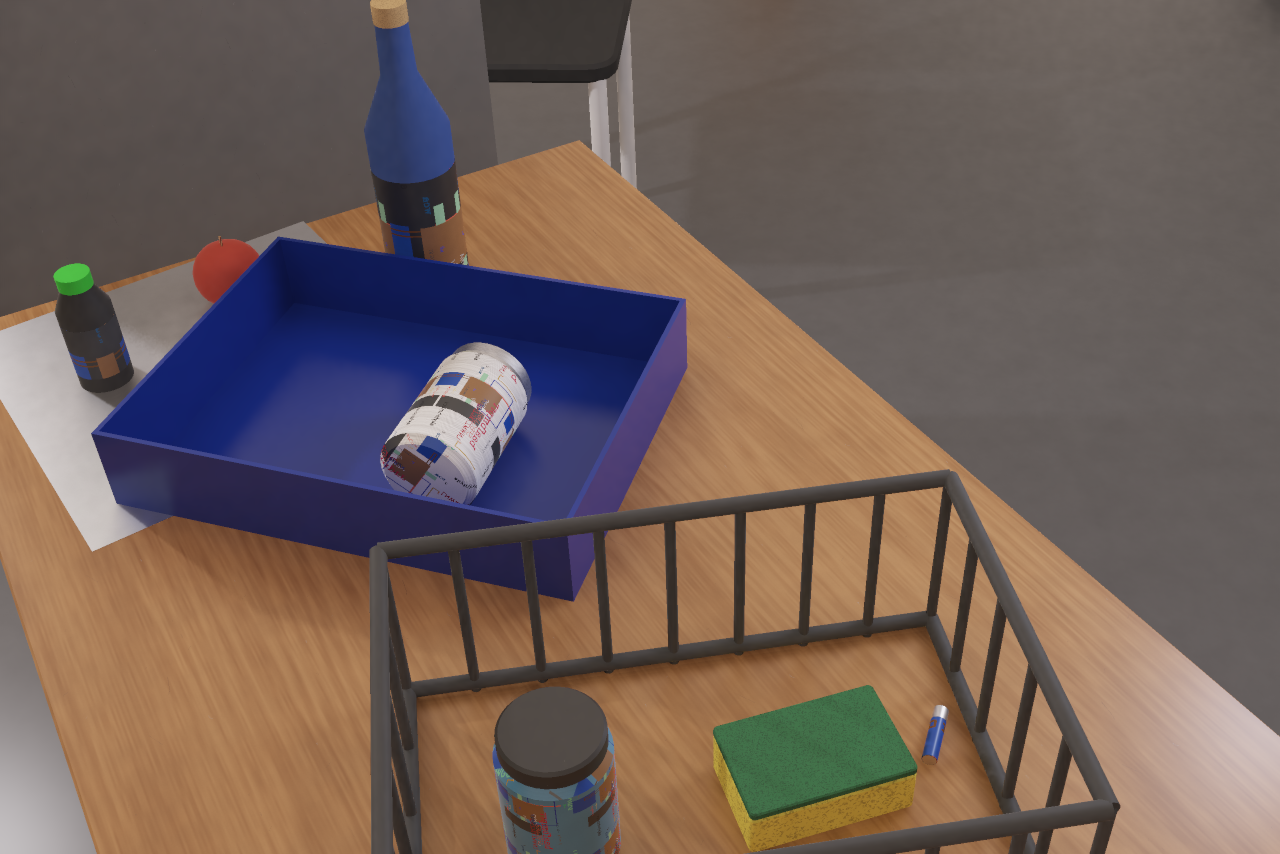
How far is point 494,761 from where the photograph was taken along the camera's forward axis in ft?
2.746

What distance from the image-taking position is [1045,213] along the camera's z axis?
103.33 inches

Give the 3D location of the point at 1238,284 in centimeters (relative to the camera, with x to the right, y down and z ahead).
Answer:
(101.6, -24.2, 242.8)

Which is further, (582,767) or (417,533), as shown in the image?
(417,533)

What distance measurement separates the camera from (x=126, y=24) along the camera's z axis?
1572mm

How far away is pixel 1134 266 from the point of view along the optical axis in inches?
97.68

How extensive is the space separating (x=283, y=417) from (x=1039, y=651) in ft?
2.305

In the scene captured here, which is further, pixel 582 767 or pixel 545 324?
pixel 545 324

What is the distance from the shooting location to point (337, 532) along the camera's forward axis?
1.107 metres

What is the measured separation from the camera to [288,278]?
1.368m

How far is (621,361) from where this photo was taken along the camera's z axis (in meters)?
1.294

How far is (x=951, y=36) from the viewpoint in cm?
321.6

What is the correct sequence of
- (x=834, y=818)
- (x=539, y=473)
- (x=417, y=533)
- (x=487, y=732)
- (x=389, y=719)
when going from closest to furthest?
(x=389, y=719) → (x=834, y=818) → (x=487, y=732) → (x=417, y=533) → (x=539, y=473)

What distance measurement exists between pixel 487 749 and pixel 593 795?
0.160m

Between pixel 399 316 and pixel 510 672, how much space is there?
46.8 centimetres

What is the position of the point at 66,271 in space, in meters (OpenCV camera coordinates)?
(-0.497, -0.135, 1.240)

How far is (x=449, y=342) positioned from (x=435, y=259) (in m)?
0.077
